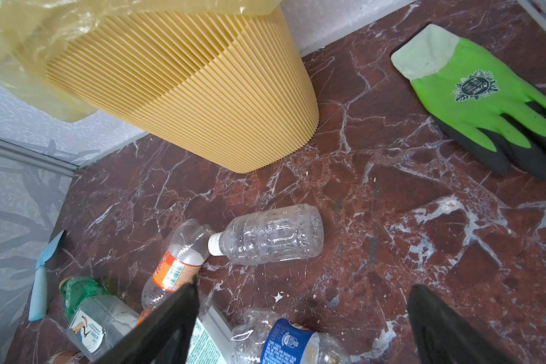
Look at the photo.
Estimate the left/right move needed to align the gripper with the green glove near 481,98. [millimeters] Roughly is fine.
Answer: 218 millimeters right
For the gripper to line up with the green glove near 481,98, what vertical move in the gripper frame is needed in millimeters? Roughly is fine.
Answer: 34 millimeters up
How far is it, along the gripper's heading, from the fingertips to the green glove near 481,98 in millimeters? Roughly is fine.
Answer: 208 millimeters
